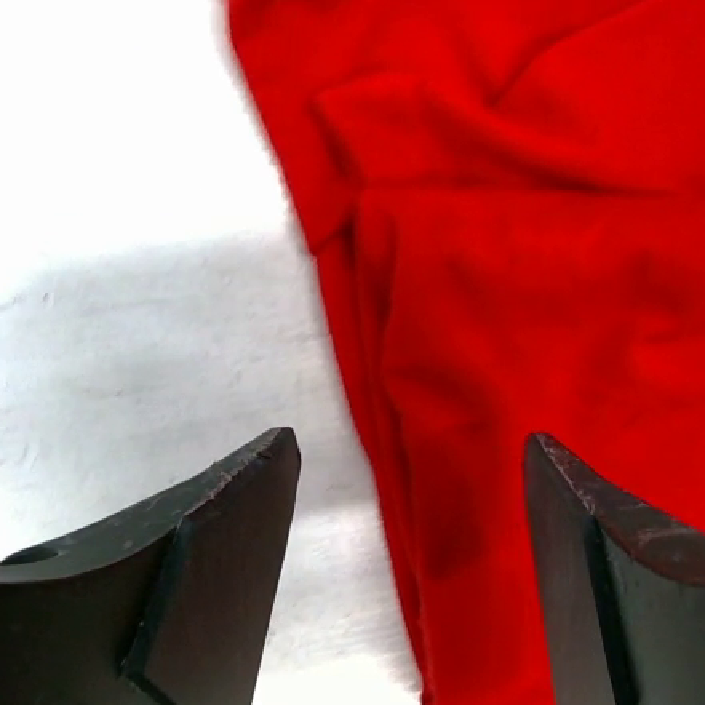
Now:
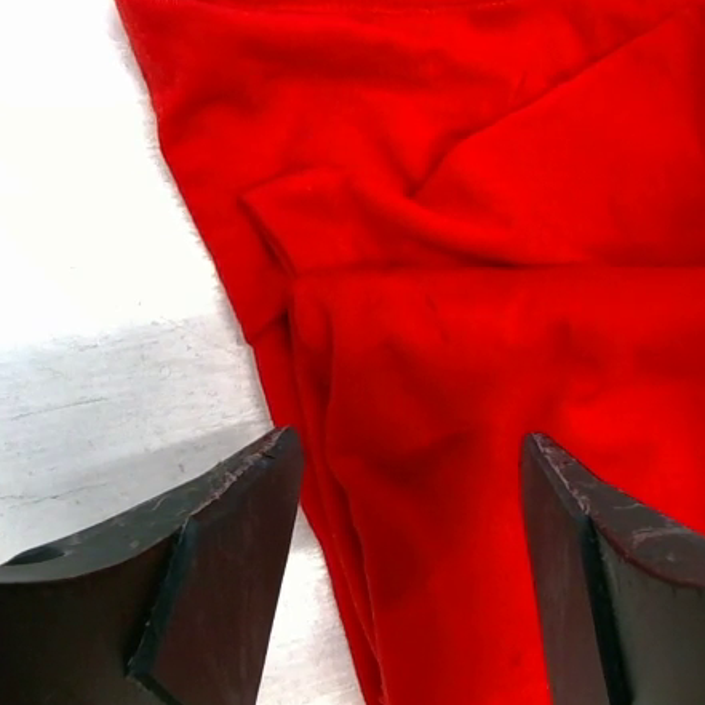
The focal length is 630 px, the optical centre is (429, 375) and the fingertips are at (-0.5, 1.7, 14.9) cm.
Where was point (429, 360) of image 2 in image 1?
[492, 282]
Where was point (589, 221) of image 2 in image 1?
[680, 145]
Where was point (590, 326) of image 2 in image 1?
[669, 258]
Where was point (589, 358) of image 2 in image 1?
[668, 296]
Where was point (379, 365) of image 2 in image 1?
[442, 286]
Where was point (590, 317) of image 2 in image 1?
[670, 247]
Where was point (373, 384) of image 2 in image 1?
[432, 303]
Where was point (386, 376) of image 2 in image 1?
[446, 295]
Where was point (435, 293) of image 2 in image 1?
[506, 215]
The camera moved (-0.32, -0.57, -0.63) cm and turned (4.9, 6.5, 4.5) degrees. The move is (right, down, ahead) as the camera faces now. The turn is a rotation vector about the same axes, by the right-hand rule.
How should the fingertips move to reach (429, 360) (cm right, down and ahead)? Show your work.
In image 1: (492, 282)
Lens distortion: small
Corrected for the turn = (492, 282) rotated by (-4.9, -6.5, -4.5) degrees = (415, 335)
Parallax in y = 335 − 360 = -25 px
Pixels from centre = 335 − 375 = -40 px
Depth = (focal length × move down − pixels from centre × move ahead) / parallax = (630 × (-0.57) − (-40) × (-0.63)) / (-25) = (-359.1 − 25.2) / (-25) = -384.3 / (-25) = 15.4 cm
Right of the camera = (x − centre x) × depth / focal length = (429 − 429) × 15.4 / 630 = 0.0 cm
Down from the camera = (y − centre y) × depth / focal length = (360 − 375) × 15.4 / 630 = -0.4 cm
Offset = (right, down, depth) − fingertips = (0.0, -0.4, 15.4) − (-0.5, 1.7, 14.9) = (0.5, -2.1, 0.5) cm
Between the fingers? no
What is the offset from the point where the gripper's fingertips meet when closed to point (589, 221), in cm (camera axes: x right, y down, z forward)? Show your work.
In image 1: (680, 145)
Lens distortion: small
Corrected for the turn = (680, 145) rotated by (-4.9, -6.5, -4.5) degrees = (580, 196)
Parallax in y = 196 − 221 = -25 px
Pixels from centre = 196 − 375 = -179 px
Depth = (focal length × move down − pixels from centre × move ahead) / parallax = (630 × (-0.57) − (-179) × (-0.63)) / (-25) = (-359.1 − 112.77) / (-25) = -471.87 / (-25) = 18.9 cm
Right of the camera = (x − centre x) × depth / focal length = (589 − 429) × 18.9 / 630 = 4.8 cm
Down from the camera = (y − centre y) × depth / focal length = (221 − 375) × 18.9 / 630 = -4.6 cm
Offset = (right, down, depth) − fingertips = (4.8, -4.6, 18.9) − (-0.5, 1.7, 14.9) = (5.3, -6.3, 4.0) cm
Between the fingers? no
